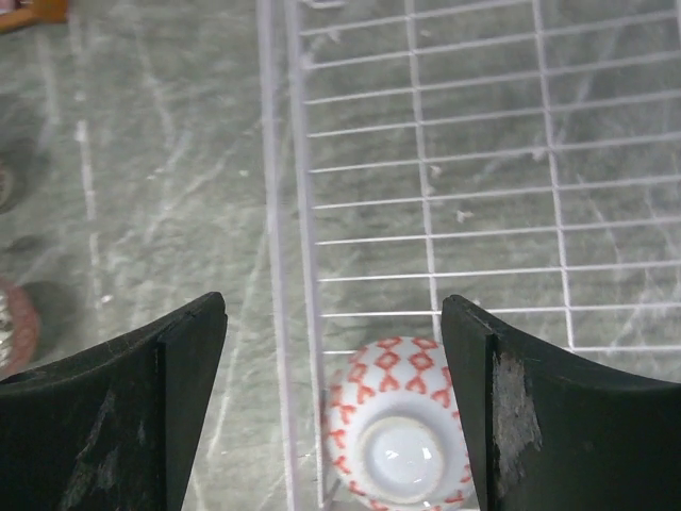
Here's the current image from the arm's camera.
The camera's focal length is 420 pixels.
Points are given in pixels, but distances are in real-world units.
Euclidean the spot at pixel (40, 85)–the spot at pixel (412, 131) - 38 cm
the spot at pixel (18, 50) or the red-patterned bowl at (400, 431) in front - The red-patterned bowl at (400, 431)
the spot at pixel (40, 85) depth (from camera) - 42 cm
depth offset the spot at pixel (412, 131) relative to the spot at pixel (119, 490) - 26 cm
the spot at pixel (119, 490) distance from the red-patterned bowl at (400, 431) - 18 cm
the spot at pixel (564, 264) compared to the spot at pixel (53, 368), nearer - The spot at pixel (53, 368)
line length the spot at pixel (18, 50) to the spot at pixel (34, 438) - 53 cm
